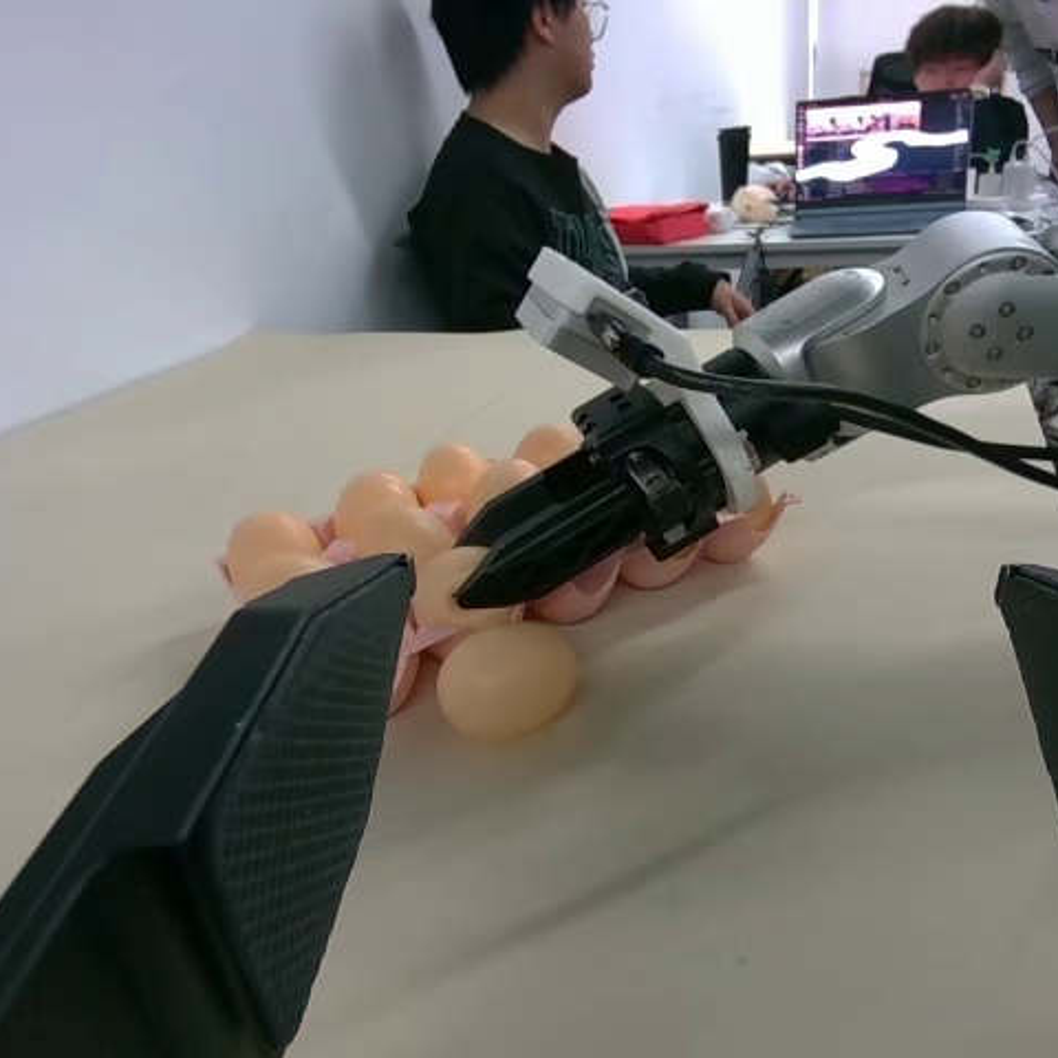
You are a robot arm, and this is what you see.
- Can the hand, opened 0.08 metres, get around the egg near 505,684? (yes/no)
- yes
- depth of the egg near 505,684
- about 0.293 metres
